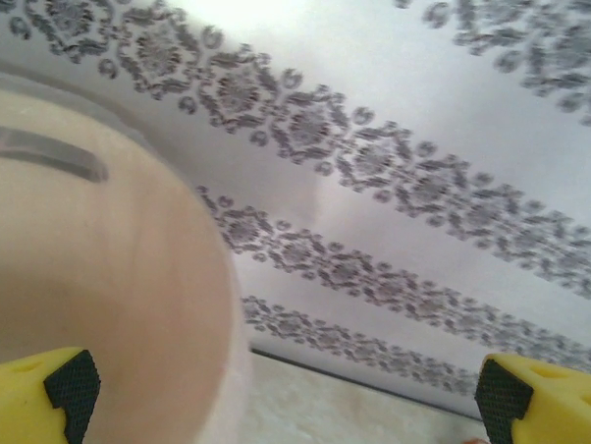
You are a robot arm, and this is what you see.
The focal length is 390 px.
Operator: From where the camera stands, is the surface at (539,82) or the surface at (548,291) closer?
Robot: surface at (539,82)
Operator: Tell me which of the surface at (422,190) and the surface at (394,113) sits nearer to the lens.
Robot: surface at (394,113)
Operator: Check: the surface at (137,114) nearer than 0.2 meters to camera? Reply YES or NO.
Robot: NO
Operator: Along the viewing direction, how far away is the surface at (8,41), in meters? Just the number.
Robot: 0.263
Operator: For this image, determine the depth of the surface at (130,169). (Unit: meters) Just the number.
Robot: 0.261
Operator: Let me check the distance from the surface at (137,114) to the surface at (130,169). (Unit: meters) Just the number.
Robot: 0.062
